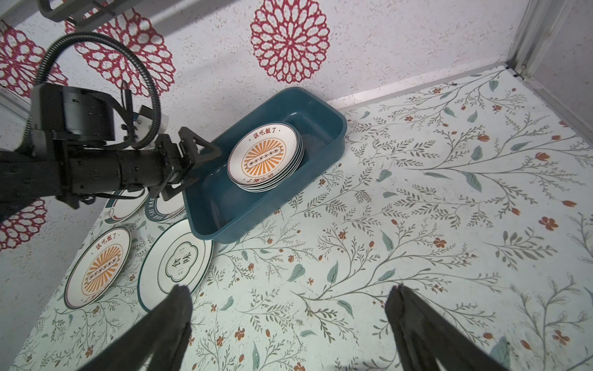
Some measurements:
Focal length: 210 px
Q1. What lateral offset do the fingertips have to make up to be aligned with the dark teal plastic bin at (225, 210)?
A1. Left: 15.2cm

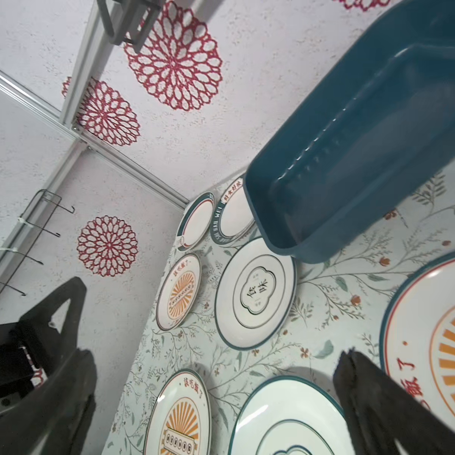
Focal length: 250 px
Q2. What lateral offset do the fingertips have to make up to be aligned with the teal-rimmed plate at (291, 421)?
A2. Right: 8.1cm

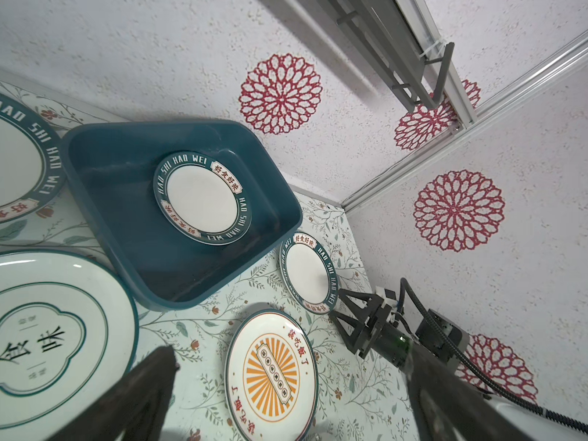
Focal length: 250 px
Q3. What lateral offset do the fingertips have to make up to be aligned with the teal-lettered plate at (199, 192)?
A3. Left: 15.8cm

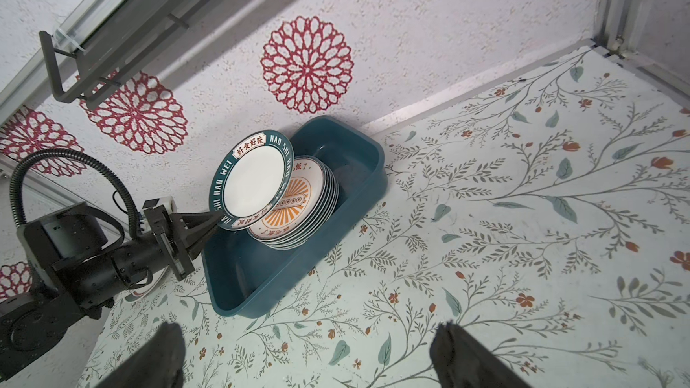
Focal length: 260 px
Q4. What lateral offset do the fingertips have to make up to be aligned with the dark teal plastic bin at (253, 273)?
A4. Left: 11.2cm

